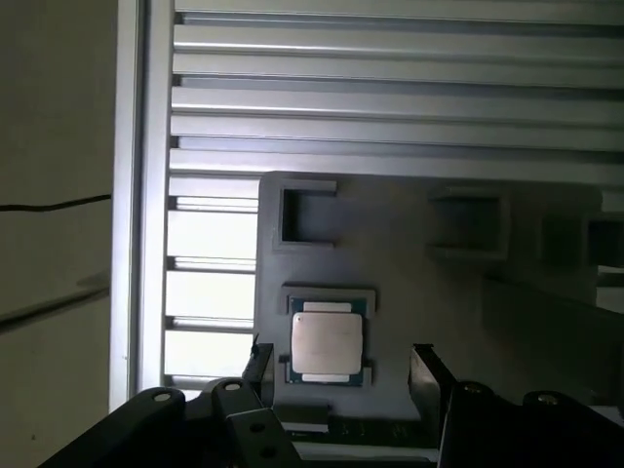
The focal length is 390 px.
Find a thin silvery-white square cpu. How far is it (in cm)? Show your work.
Position in the image: (328, 340)
Edge pixels: (292, 344), (362, 344)
Size in pixels = 362 - 292 = 70 px
Actual size ~ 4.2 cm
Distance = focal length * actual size / size in pixels = 390 * 4.2 / 70 = 23.4 cm
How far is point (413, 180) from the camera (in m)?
0.243
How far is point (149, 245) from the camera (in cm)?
25.2
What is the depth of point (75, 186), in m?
1.079
